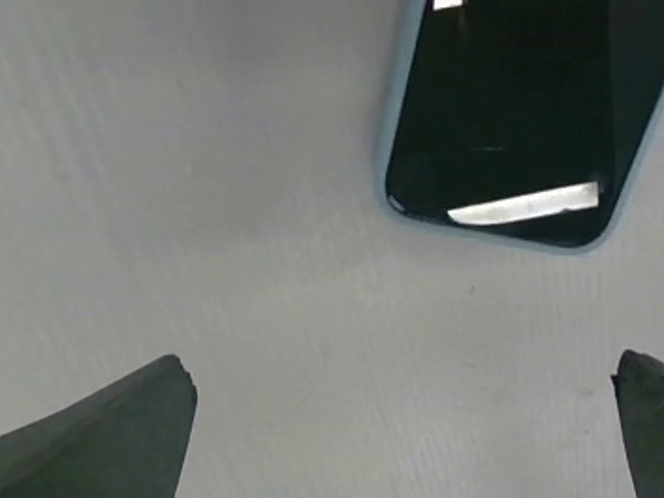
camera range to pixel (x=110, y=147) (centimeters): 22.5
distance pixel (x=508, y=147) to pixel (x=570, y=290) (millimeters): 59
